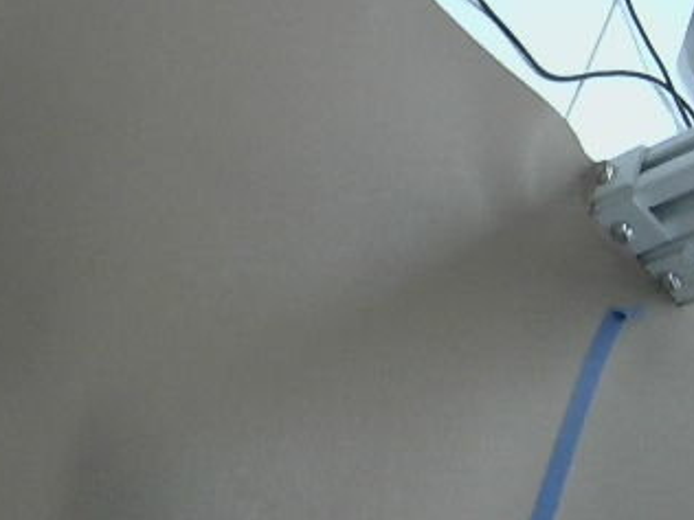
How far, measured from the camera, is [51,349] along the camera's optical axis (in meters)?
0.277

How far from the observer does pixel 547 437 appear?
37.8 centimetres

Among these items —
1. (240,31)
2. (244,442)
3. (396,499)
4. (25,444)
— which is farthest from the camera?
(240,31)

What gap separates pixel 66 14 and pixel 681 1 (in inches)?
21.96

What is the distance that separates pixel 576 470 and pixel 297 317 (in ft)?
0.422

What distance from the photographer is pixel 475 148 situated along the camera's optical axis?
1.332 feet

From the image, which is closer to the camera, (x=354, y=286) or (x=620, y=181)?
(x=354, y=286)

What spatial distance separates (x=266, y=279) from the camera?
32.7 cm

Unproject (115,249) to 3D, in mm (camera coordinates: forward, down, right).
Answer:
(299, -3, -68)

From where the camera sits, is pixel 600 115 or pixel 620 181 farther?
pixel 600 115

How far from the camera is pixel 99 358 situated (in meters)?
0.285

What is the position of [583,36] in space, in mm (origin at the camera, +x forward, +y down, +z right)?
(664, -145, 152)

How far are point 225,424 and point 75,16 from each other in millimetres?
134

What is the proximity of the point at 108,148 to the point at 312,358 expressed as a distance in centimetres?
9.2

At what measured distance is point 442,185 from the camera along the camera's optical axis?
0.388m

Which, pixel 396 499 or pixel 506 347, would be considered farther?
pixel 506 347

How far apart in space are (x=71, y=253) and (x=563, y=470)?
19.7 cm

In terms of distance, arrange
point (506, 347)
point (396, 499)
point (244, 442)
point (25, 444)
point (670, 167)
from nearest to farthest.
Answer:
1. point (25, 444)
2. point (244, 442)
3. point (396, 499)
4. point (506, 347)
5. point (670, 167)

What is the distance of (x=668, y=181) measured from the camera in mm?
407

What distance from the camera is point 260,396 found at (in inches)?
12.26

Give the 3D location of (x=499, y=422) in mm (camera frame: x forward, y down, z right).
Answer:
(366, 58, 54)

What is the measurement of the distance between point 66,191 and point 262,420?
0.089m

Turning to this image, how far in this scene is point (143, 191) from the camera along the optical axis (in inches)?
12.22
